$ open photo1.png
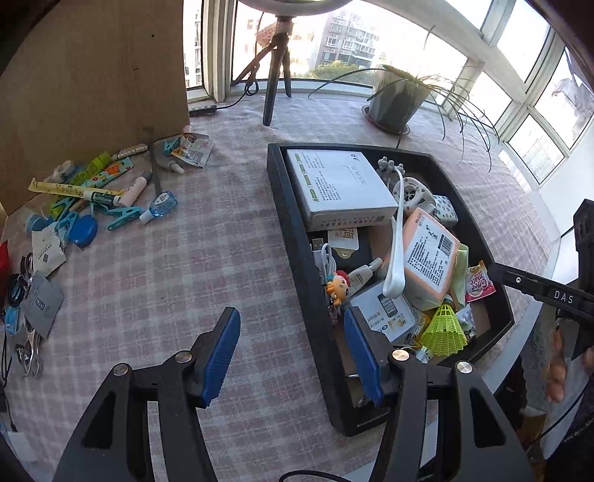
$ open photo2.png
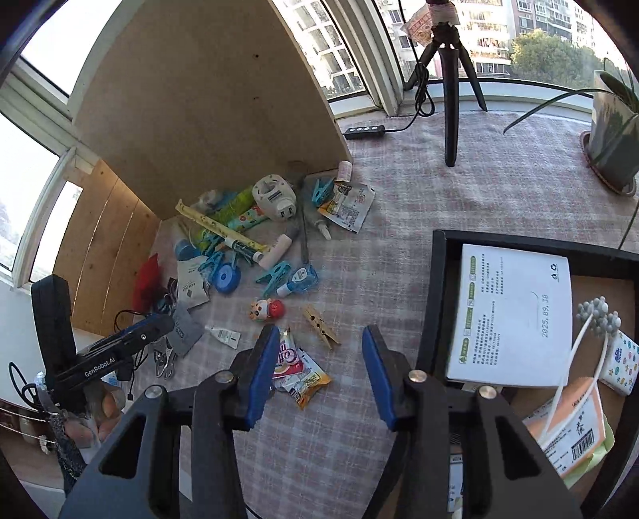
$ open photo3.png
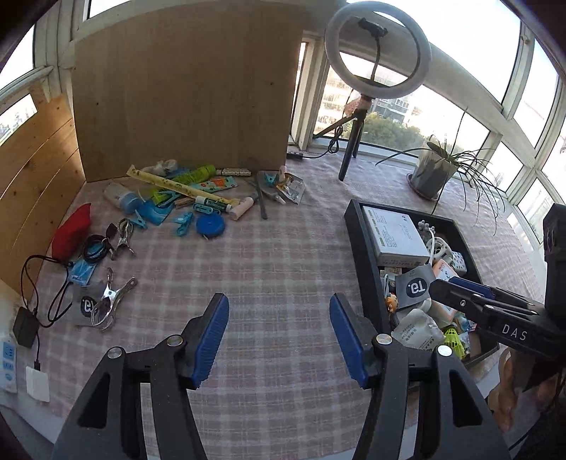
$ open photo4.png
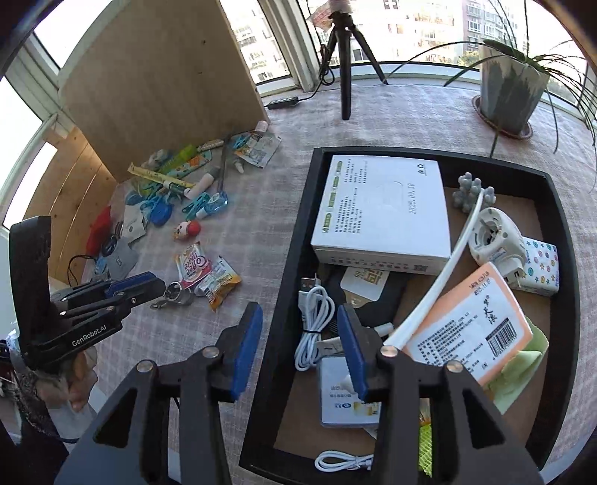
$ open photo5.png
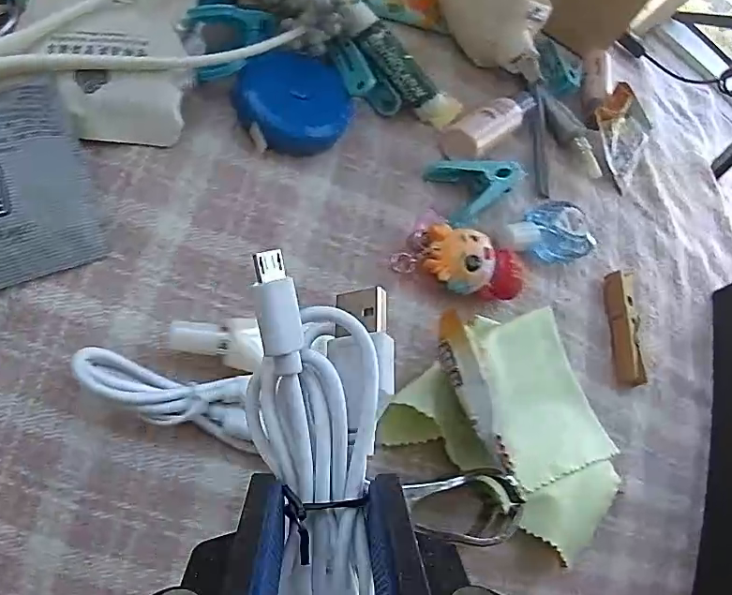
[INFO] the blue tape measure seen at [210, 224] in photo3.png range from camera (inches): 14.3
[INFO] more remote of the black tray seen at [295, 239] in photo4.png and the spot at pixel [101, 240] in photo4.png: spot at pixel [101, 240] in photo4.png
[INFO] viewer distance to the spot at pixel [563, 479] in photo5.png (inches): 8.5
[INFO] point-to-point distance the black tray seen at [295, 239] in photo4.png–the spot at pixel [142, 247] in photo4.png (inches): 13.1
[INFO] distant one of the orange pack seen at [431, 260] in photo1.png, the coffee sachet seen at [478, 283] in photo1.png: coffee sachet
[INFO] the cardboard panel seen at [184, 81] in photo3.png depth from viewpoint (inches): 12.9
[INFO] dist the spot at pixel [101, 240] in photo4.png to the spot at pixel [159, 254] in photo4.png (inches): 10.7
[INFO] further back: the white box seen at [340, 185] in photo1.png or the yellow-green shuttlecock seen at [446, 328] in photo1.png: white box
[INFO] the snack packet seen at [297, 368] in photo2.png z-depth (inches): 10.5
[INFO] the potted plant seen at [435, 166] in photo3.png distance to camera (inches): 18.2
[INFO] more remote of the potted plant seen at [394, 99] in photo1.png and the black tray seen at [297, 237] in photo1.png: potted plant
